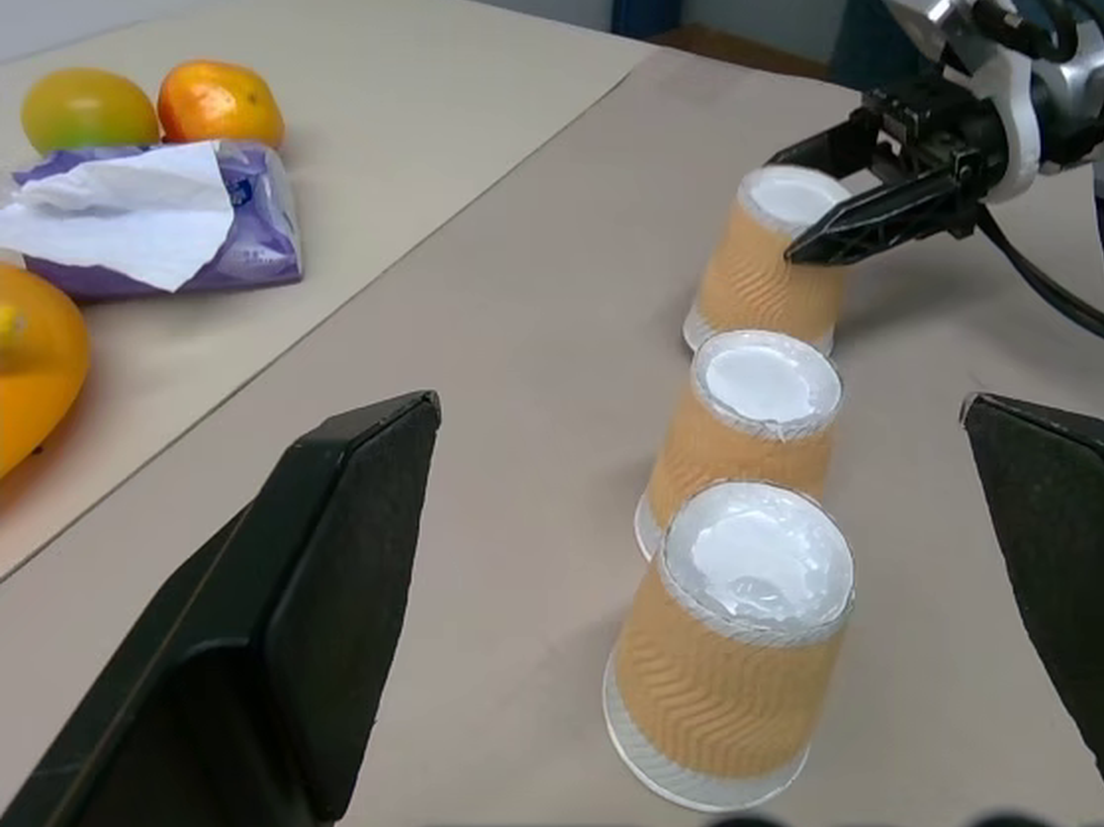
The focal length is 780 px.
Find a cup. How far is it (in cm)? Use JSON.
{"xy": [723, 659], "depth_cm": 19.8}
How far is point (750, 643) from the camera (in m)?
0.193
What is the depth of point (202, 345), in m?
0.367
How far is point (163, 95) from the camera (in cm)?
45.3
